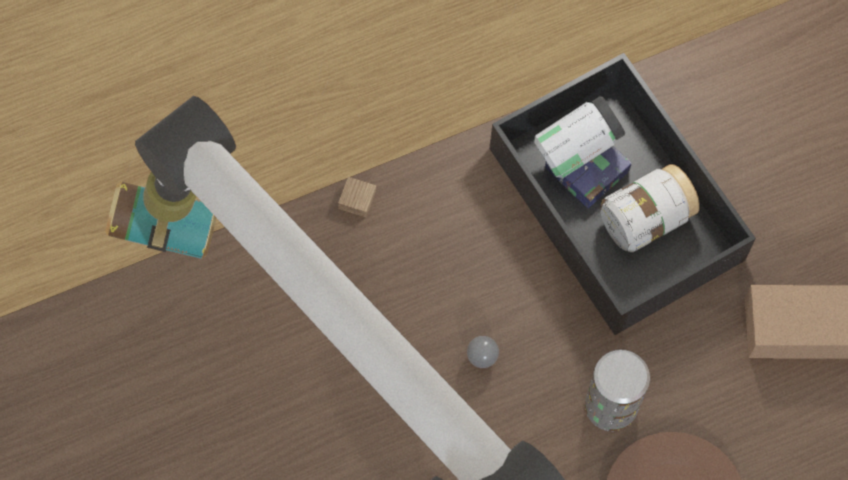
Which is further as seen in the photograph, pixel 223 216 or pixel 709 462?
pixel 709 462

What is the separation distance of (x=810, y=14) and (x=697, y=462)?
0.654 m

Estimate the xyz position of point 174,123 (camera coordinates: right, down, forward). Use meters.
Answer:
(-0.262, -0.122, 2.085)

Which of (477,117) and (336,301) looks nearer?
(336,301)

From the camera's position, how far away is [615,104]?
2.614 m

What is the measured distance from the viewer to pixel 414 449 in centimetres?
243.2

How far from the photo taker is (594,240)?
253.9 centimetres

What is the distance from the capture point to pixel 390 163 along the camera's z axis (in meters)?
2.577

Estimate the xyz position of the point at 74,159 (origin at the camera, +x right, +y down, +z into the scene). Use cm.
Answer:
(-58.7, -13.5, 333.6)

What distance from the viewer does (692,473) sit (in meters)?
2.424

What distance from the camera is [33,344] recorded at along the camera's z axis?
2.472 metres

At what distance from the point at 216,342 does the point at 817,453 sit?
756 millimetres

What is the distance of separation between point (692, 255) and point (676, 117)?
197 mm

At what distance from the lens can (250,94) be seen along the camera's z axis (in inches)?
133.46

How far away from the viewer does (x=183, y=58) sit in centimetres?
341.3

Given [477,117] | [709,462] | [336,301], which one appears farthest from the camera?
[477,117]

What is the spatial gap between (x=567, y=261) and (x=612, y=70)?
0.856ft
